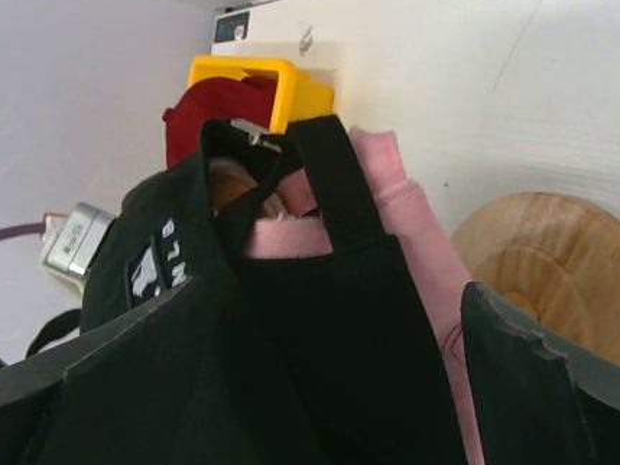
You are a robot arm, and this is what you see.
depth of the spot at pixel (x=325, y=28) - 0.553 m.
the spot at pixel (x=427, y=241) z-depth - 0.182 m.
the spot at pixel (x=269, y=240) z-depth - 0.182 m.
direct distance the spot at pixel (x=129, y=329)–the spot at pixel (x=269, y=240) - 0.079 m.
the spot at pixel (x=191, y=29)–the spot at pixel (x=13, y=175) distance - 0.313 m.
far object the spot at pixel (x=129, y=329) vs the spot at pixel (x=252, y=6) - The spot at pixel (x=252, y=6).
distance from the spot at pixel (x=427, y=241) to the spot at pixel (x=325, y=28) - 0.424 m.
